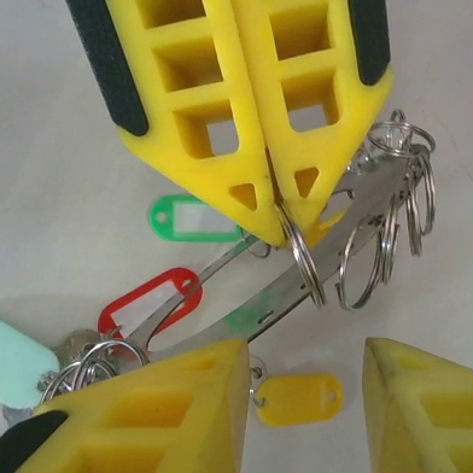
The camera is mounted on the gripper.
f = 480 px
For the red tag seen at (173, 280) to reach the yellow tag seen at (301, 398), which vertical direction in the image does it need to move? Format: JSON
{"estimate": "down"}
Measured against the yellow tag seen at (301, 398), does the red tag seen at (173, 280) sit left or right in the frame? Format: JSON
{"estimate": "left"}
From what you can see, is the yellow tag seen at (301, 398) too wide to fit between fingers opened to 4.5 cm? Format: JSON
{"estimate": false}
